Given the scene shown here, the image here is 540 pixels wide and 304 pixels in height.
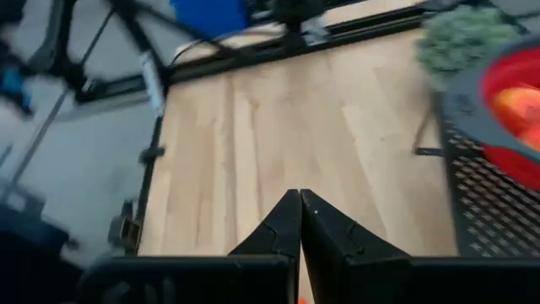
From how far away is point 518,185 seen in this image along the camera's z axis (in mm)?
286

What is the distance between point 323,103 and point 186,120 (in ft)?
1.071

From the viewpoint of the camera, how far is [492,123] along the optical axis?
9.65 inches

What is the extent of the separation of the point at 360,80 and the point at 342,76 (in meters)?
0.044

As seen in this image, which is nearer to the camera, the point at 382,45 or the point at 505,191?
the point at 505,191

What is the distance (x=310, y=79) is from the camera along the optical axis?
25.69 inches

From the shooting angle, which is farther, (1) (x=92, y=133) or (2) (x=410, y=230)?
(1) (x=92, y=133)

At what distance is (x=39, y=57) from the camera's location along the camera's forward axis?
0.643 metres

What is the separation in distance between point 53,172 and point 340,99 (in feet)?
6.612

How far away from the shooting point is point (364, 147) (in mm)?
514

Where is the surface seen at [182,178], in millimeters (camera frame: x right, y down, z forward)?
(-181, 49, 557)

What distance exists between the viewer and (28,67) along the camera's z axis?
623 millimetres

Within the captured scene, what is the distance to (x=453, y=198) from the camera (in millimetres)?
294

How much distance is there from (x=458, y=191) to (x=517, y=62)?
0.532 ft

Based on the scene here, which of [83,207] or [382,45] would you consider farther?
[83,207]

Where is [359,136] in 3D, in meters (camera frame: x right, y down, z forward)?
(0.170, -0.035, 0.530)

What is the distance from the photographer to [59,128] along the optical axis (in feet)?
6.794

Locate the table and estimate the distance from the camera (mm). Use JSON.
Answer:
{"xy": [287, 156], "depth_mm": 536}
